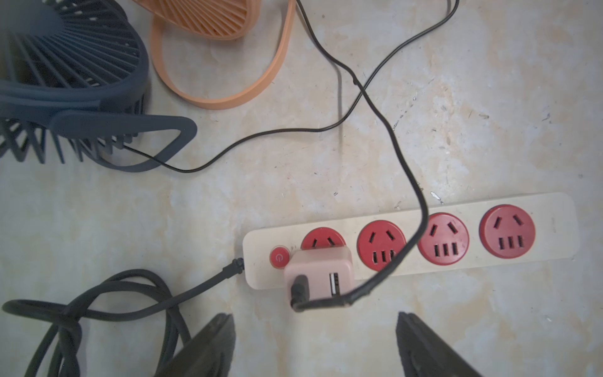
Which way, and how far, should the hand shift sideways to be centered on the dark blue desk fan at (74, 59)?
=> Roughly 142 millimetres to the left.
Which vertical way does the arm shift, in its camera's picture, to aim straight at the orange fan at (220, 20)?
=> It has to go up to point at the orange fan at (220, 20).
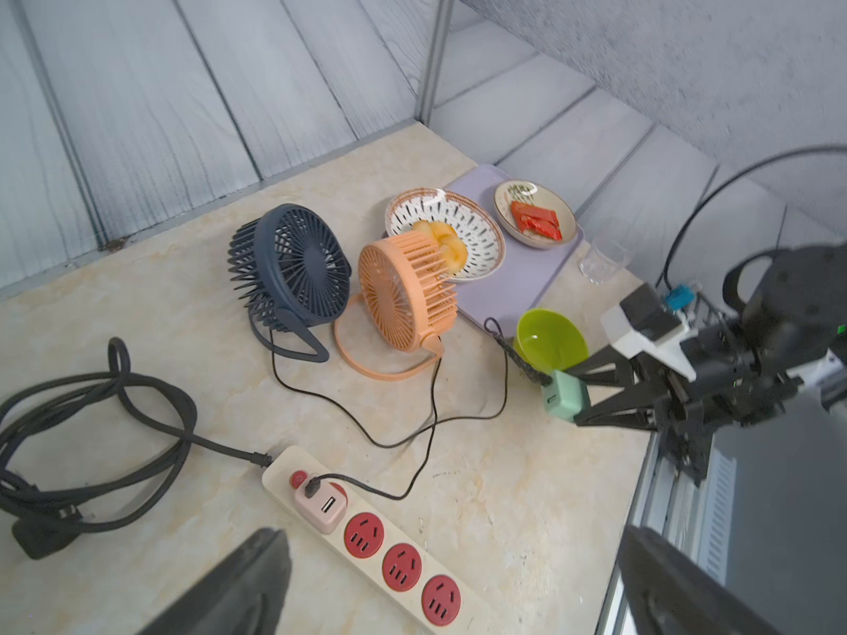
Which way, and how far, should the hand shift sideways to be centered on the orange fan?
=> Roughly 34 millimetres to the left.
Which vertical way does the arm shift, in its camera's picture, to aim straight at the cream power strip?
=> It has to go down to point at the cream power strip.
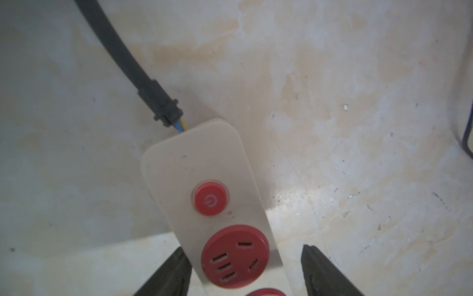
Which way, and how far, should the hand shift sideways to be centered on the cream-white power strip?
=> Roughly 19 millimetres to the left.
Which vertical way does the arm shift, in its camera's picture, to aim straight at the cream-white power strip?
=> It has to go up to point at the cream-white power strip.
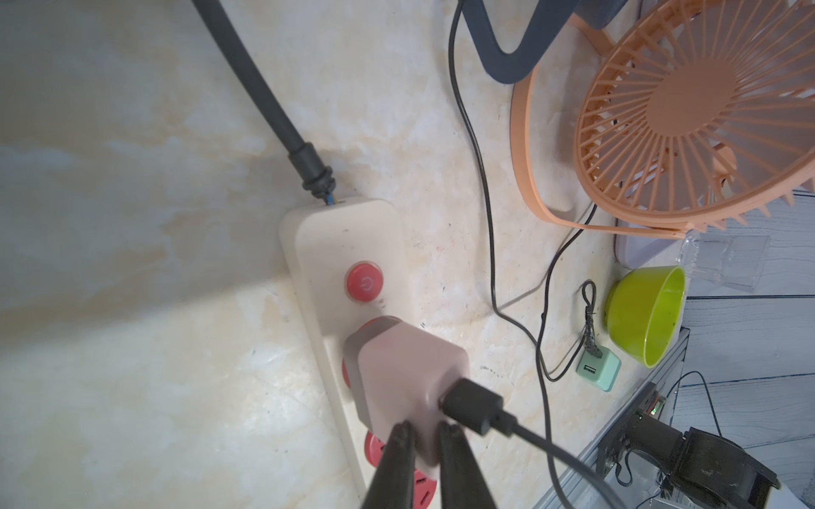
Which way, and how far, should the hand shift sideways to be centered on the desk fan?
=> Roughly 149 millimetres to the right.
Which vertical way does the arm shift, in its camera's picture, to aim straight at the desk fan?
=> It has to go up to point at the desk fan.
